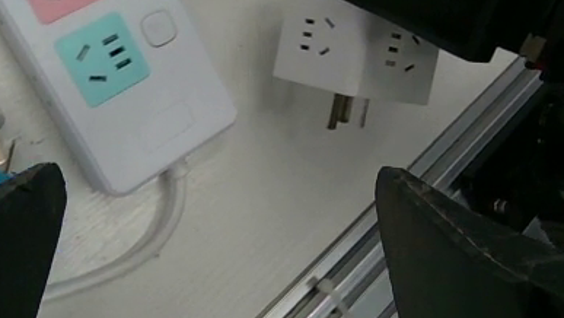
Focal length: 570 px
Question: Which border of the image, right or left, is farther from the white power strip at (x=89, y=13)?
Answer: Right

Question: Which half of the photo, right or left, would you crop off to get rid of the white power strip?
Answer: Left

